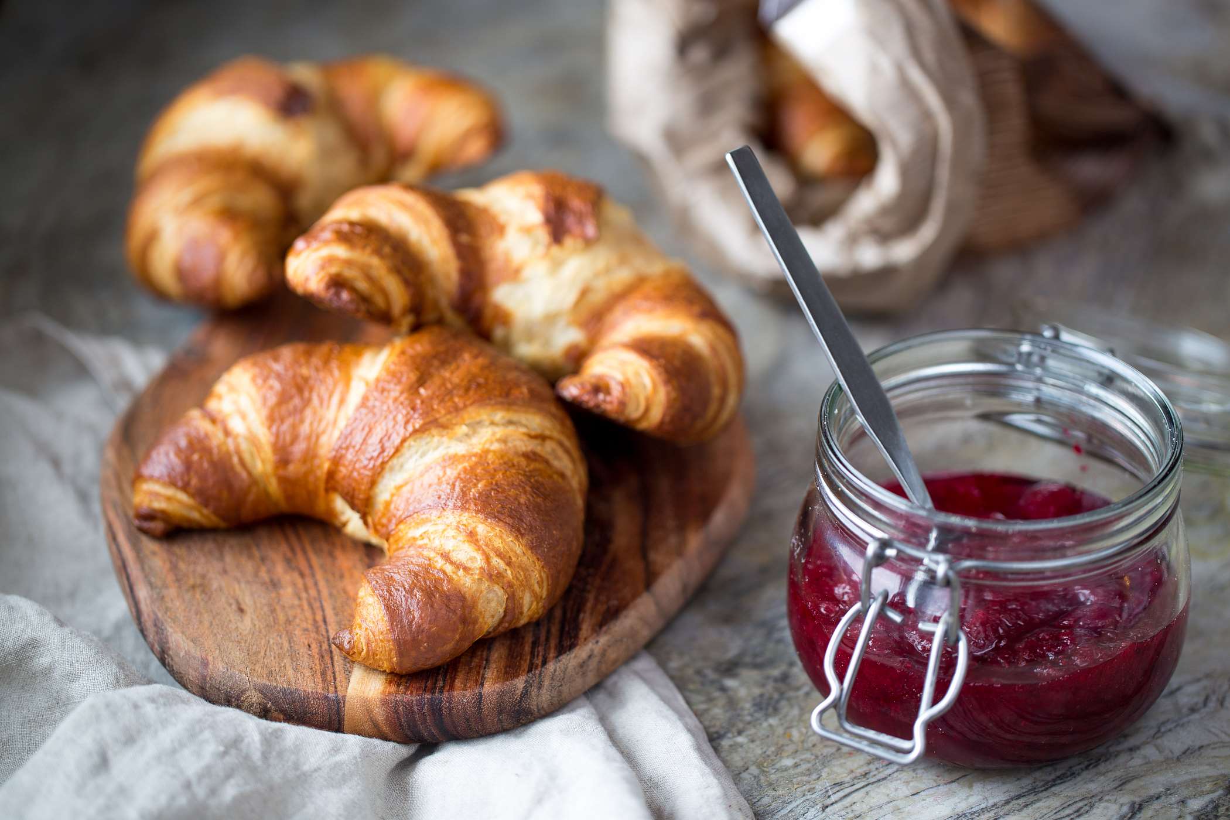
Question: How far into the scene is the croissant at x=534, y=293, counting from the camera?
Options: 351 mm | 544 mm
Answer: 544 mm

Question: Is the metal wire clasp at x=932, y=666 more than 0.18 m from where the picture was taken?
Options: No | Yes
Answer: Yes

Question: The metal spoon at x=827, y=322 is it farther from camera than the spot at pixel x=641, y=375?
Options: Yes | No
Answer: No

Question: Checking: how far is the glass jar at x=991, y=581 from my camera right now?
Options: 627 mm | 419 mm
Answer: 419 mm

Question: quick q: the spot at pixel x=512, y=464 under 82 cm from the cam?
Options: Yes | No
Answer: Yes

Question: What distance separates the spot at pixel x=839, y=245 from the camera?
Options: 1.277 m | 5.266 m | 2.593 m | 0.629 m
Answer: 0.629 m

